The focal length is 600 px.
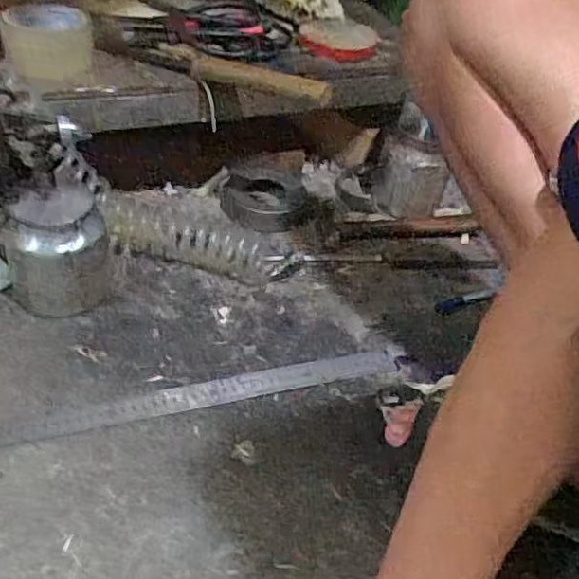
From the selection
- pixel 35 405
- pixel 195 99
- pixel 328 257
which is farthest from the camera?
pixel 328 257

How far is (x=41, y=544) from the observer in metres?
0.460

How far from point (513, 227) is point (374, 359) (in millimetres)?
223

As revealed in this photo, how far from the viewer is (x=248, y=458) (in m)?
0.546

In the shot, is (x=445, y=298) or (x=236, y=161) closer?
(x=445, y=298)

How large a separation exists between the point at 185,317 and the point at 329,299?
173 mm

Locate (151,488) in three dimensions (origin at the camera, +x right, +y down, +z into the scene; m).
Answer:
(-0.119, 0.171, 0.509)

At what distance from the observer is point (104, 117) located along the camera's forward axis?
26.57 inches

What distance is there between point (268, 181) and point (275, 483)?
1.517 feet

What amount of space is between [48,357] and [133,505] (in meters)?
0.187

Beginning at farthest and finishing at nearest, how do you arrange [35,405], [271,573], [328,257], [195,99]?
[328,257]
[195,99]
[35,405]
[271,573]

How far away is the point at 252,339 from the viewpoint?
655 mm

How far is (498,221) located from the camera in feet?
1.676

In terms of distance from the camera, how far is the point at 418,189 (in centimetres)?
85.5

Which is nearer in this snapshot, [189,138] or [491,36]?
[491,36]

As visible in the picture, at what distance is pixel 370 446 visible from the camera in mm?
568

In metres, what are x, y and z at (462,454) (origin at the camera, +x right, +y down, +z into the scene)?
(0.088, 0.084, 0.308)

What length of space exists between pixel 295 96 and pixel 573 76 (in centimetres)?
29.0

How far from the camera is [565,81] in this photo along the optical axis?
47.9 cm

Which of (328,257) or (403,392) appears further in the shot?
(328,257)

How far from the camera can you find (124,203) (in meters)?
0.718

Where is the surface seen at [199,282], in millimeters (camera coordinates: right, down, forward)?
(-108, -8, 715)

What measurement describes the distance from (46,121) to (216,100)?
0.232 metres
